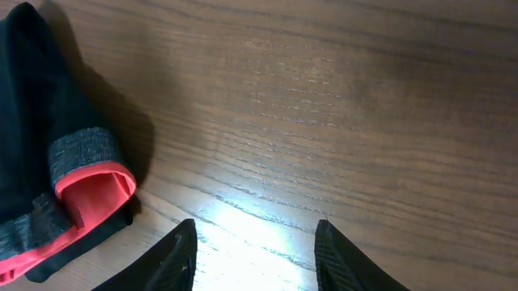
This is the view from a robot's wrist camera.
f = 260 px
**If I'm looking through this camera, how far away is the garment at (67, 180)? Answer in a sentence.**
The garment at (67, 180) sits about 0.209 metres away.

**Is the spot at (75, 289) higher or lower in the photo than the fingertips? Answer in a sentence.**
The spot at (75, 289) is lower in the photo.

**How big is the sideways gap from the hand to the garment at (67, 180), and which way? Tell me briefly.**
0.153 metres left, roughly.

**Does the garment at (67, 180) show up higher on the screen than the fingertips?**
Yes.

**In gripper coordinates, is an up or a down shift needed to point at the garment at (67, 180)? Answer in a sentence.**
Move the gripper down.

